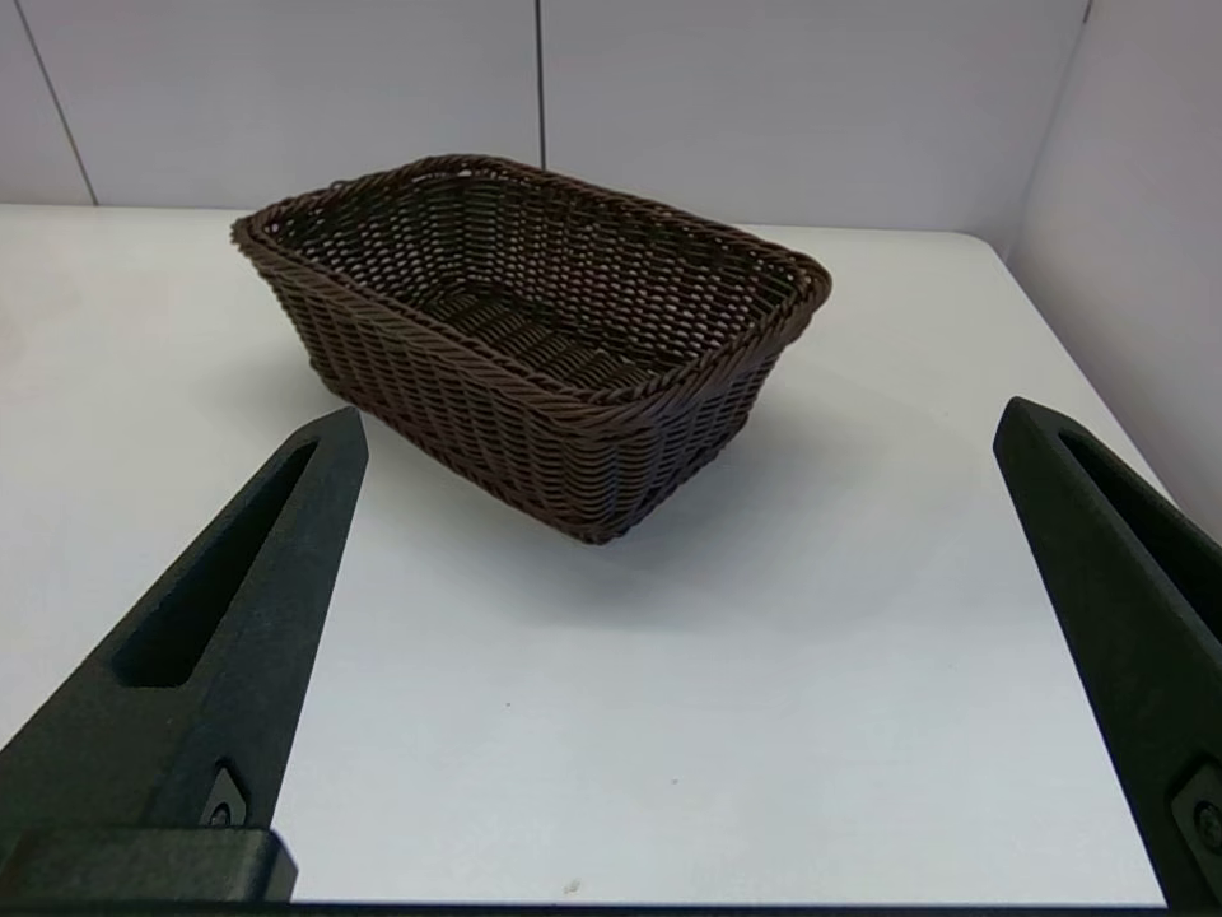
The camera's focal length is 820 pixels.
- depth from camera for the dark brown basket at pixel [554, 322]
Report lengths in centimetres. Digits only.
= 53.7
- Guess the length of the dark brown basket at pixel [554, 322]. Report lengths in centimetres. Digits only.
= 28.6
